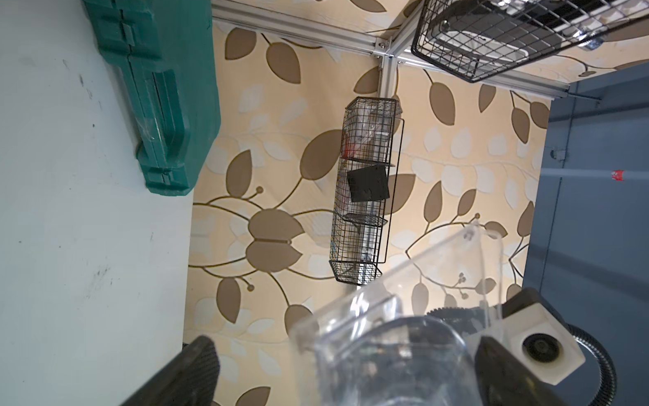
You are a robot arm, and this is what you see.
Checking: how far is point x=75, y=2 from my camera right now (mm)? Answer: Estimated at 243 mm.
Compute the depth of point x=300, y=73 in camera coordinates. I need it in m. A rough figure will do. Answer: About 0.66 m from the camera.
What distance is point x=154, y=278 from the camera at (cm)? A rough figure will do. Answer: 46 cm, roughly.
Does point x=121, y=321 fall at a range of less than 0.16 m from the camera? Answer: No
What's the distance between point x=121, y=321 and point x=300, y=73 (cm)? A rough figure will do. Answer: Straight line: 56 cm.
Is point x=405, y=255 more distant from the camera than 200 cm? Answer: No
